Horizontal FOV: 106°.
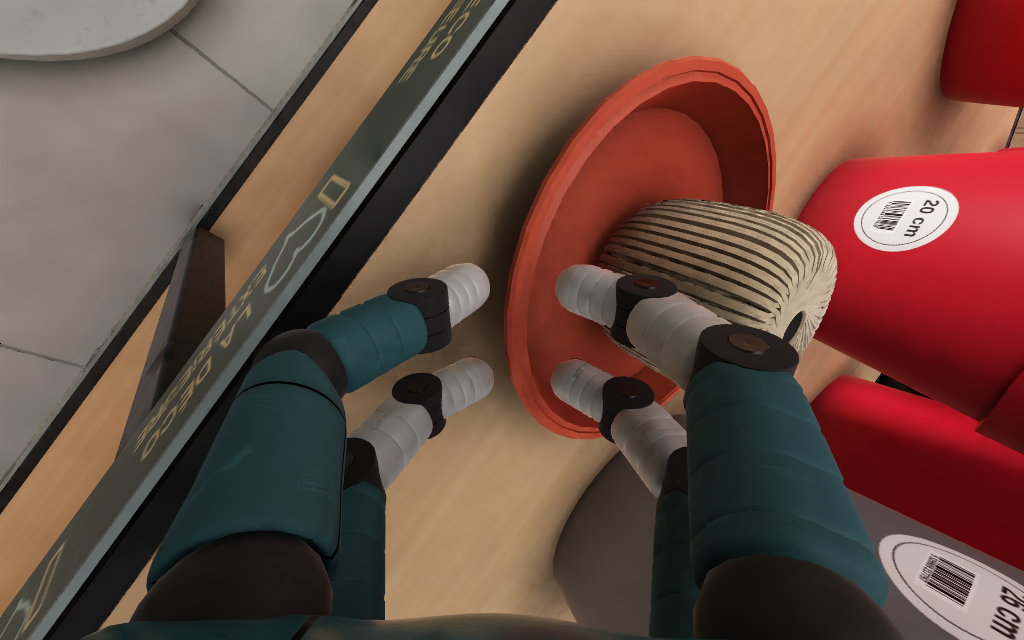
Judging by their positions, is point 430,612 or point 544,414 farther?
point 430,612

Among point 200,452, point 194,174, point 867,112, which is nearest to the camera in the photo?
point 200,452

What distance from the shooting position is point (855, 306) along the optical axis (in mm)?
260

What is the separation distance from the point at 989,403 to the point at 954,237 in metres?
0.098

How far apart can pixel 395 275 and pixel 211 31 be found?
1.977 feet

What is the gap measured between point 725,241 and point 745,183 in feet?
0.319

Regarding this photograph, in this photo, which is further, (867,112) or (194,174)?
(194,174)

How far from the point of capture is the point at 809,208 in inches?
11.06

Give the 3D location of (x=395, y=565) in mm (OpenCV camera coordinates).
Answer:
(-57, 121, 190)

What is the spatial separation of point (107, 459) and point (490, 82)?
0.653m

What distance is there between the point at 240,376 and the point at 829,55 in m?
0.338

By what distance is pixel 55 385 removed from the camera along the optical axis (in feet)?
1.760

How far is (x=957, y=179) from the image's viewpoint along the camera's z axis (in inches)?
9.02

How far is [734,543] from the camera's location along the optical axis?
44mm

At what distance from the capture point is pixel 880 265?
243 millimetres

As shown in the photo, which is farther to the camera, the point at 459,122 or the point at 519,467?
the point at 519,467

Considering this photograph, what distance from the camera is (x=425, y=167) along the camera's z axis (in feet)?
0.408

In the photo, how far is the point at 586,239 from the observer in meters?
0.167

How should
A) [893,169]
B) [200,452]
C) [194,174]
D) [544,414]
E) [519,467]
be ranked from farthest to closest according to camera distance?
[194,174], [893,169], [519,467], [544,414], [200,452]

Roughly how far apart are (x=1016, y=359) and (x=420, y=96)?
0.315 metres

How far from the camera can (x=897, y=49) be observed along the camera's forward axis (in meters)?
0.272

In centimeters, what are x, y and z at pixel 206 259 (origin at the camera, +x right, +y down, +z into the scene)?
(-28.4, -5.6, 36.0)

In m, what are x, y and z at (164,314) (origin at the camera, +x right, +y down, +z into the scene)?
(-0.242, -0.004, 0.269)
